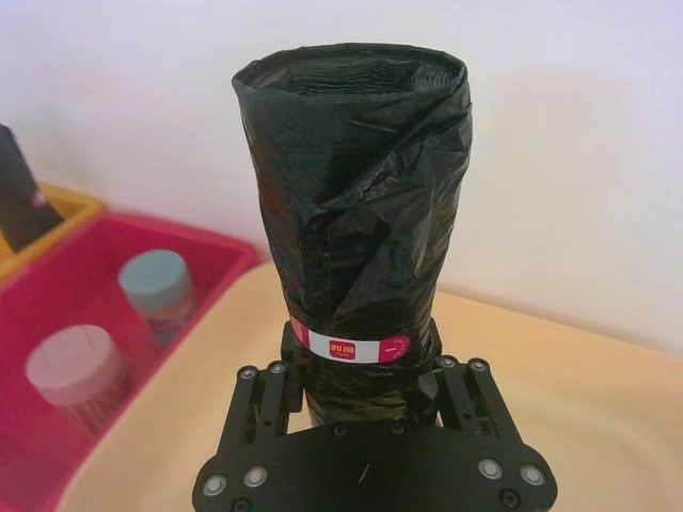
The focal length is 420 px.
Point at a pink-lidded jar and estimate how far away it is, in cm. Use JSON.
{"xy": [79, 370], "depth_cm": 25.9}
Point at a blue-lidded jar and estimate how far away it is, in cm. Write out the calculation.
Location: (155, 280)
Edge pixels: (138, 310), (188, 273)
Size in the image = sqrt((188 - 138)^2 + (310 - 273)^2) = 62 px
Actual size ≈ 4.7 cm
Depth = focal length * actual size / size in the image = 420 * 4.7 / 62 = 31.8 cm
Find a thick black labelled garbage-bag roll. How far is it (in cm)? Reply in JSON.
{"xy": [359, 128], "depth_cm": 8.1}
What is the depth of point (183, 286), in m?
0.33
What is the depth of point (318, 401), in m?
0.15
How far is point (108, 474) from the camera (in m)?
0.23
